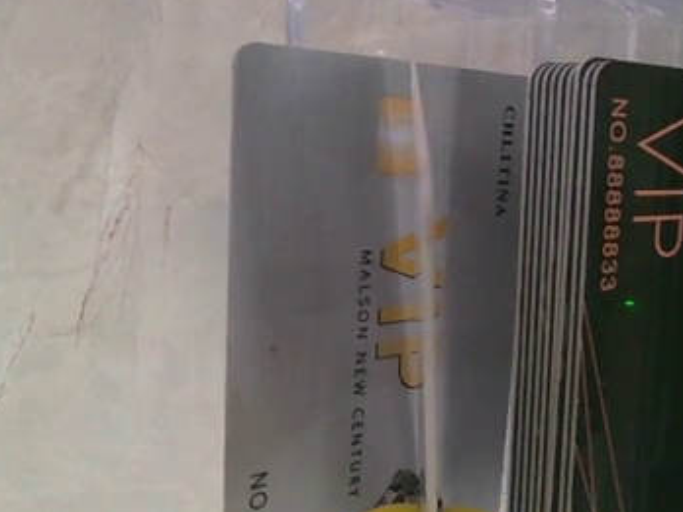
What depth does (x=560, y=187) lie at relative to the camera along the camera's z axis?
95 mm

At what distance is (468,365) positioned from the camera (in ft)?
0.38

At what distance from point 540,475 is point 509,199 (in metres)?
0.04

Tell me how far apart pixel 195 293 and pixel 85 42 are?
0.220 feet

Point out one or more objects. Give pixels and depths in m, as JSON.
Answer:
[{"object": "silver card", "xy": [322, 318], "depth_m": 0.110}, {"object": "credit card", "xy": [424, 297], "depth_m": 0.113}]

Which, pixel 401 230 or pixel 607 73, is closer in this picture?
pixel 607 73

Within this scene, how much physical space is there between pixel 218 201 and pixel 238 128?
0.282 feet

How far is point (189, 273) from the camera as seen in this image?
0.19 m

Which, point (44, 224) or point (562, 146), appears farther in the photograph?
point (44, 224)

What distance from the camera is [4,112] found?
0.21 metres

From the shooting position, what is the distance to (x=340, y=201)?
10.9 cm

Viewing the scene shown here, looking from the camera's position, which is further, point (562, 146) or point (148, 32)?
point (148, 32)

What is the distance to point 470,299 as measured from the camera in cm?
11.5

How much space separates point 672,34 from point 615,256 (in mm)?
70

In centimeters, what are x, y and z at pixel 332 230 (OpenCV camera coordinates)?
(-0.1, -0.4, 10.9)

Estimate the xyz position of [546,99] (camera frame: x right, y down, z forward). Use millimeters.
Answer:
(26, -20, 94)

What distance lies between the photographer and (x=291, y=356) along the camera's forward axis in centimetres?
10.9

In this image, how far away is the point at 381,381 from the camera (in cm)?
11.3
